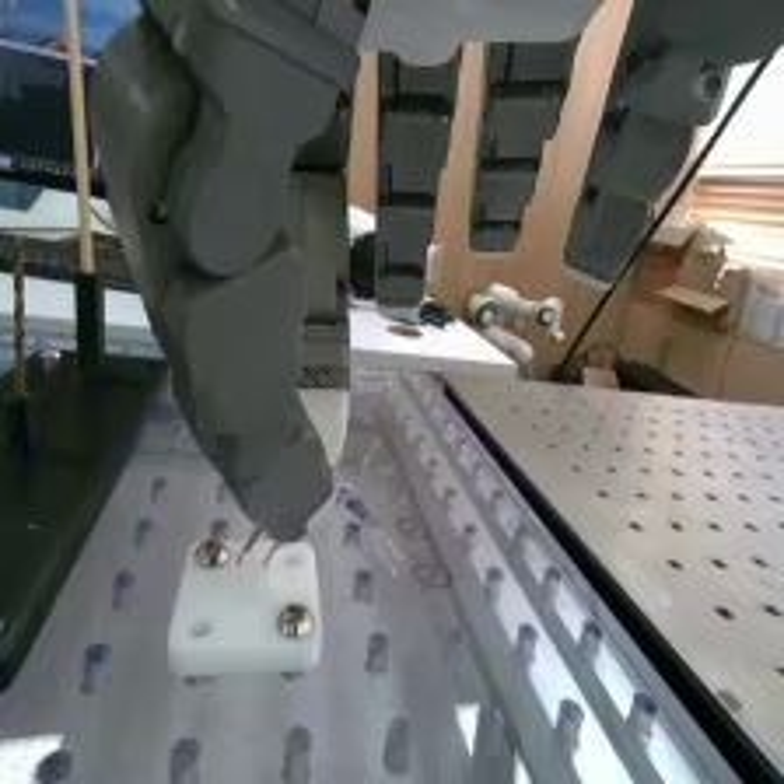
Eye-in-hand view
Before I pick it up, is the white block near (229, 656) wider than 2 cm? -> Yes
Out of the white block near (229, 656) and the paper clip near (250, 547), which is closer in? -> The white block
